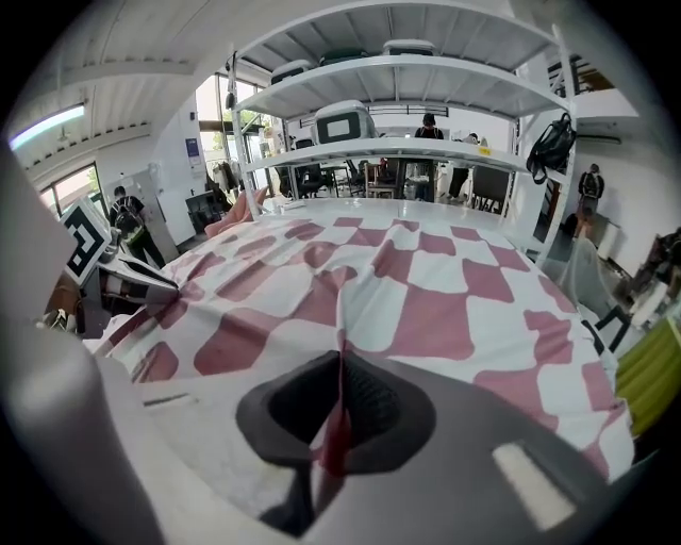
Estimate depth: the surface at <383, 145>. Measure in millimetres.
The depth is 616 mm.
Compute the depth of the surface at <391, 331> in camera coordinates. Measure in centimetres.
Roughly 16.5 cm from the viewpoint.
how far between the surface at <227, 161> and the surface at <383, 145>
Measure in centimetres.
Around 505.3 cm, point to point.
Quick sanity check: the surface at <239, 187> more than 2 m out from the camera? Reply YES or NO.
YES
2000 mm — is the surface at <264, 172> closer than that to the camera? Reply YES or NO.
NO
